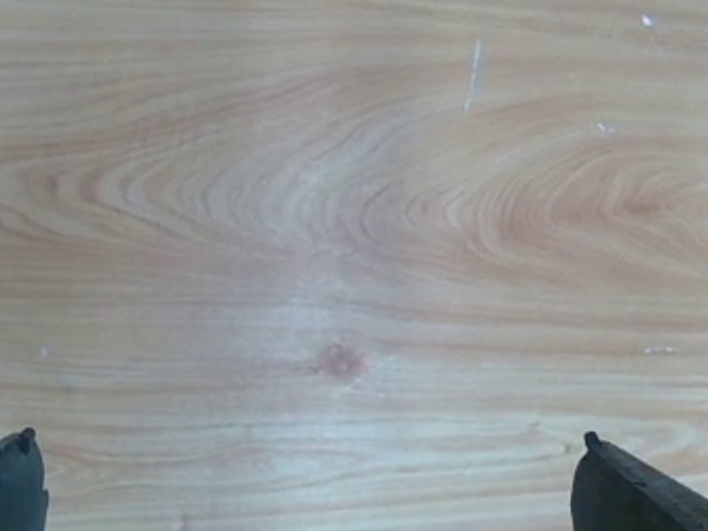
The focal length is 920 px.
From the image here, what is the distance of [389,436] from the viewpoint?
0.32 metres

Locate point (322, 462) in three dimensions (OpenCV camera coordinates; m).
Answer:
(-0.011, 0.067, 0.308)

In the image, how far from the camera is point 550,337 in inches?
13.24

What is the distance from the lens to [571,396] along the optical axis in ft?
1.12

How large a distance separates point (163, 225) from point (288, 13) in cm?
7.5

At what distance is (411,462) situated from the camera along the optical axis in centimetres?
32.1

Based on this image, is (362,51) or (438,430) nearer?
(362,51)

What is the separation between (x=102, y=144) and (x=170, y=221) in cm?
3.0

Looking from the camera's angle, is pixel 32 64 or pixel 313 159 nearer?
pixel 32 64

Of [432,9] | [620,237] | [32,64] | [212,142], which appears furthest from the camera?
[620,237]

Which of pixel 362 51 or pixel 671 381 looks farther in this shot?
pixel 671 381

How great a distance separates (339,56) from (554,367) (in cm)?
13.7

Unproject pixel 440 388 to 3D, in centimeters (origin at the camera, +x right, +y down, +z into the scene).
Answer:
(3.0, 4.4, 32.2)

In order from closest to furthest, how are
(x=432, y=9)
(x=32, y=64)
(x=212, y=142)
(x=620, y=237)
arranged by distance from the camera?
(x=32, y=64) < (x=212, y=142) < (x=432, y=9) < (x=620, y=237)

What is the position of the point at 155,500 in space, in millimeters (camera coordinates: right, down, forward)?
(-65, 76, 288)

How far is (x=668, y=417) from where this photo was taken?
0.36 metres

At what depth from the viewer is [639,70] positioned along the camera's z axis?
33.6 centimetres

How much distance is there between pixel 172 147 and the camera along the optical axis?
0.28 meters

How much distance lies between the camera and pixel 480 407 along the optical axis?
0.33 metres

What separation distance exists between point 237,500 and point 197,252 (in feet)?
0.28

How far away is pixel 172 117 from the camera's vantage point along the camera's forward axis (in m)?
0.28

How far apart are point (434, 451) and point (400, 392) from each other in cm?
2.7

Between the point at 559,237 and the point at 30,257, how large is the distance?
0.18 metres
